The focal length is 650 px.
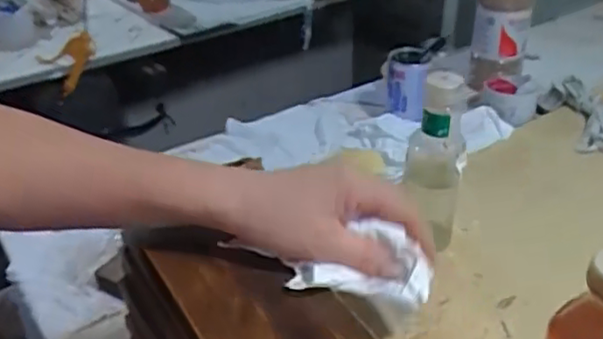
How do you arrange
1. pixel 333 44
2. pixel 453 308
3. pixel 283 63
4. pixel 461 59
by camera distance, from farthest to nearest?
pixel 283 63, pixel 333 44, pixel 461 59, pixel 453 308

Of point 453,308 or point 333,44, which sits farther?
point 333,44

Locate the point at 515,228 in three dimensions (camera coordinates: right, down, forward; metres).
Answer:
(0.258, 0.071, 0.784)

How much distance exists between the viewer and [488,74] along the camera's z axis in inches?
41.64

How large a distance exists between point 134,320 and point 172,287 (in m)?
0.110

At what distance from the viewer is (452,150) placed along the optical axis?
685mm

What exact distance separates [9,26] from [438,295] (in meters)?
1.127

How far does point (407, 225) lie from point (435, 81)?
0.297 m

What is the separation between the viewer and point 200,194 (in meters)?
0.398

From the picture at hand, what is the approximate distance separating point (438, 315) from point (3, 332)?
1.137m

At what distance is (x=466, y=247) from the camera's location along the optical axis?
772 mm

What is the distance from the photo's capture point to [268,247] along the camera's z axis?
0.416 m

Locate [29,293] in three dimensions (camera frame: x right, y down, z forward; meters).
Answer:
(-0.301, 0.138, 0.711)

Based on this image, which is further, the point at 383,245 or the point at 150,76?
the point at 150,76

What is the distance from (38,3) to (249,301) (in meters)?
1.207

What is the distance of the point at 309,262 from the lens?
0.402 m

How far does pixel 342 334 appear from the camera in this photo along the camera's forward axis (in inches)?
14.46

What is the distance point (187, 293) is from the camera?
15.36 inches

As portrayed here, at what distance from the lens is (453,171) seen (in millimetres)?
692

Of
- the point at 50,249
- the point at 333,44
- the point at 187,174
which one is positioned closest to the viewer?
the point at 187,174

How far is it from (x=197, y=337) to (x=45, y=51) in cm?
112.4

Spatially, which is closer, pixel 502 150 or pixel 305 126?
pixel 502 150

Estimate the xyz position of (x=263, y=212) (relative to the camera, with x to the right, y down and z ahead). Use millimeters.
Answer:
(-22, 25, 382)
